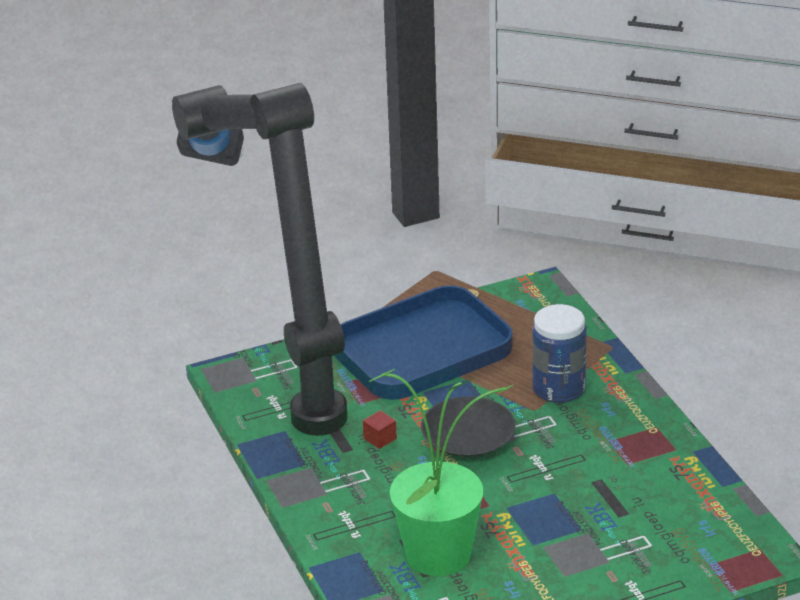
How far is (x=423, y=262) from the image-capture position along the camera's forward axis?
16.931 ft

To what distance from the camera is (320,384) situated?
3342 millimetres

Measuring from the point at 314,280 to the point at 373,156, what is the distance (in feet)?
7.635

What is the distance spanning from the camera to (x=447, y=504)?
3.054 metres

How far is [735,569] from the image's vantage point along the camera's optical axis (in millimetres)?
3099

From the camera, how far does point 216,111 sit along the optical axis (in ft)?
10.555

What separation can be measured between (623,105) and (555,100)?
15.7cm

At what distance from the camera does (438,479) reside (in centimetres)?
306.5

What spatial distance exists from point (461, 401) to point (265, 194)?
2118mm

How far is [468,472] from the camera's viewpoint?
10.203 ft

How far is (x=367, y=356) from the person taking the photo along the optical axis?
11.602 ft

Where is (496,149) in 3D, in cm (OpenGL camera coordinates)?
(22.2, 34.7, -509.3)

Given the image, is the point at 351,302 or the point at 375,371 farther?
the point at 351,302

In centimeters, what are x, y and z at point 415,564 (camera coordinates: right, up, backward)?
(2.2, -37.2, -311.0)

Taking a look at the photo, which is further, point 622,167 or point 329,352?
point 622,167

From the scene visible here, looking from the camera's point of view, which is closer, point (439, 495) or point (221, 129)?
point (439, 495)

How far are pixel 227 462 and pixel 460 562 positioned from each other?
1535 mm

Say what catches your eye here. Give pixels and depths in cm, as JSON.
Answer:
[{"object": "jar", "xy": [559, 354], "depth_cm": 336.4}, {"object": "cube", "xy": [379, 429], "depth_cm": 332.8}]
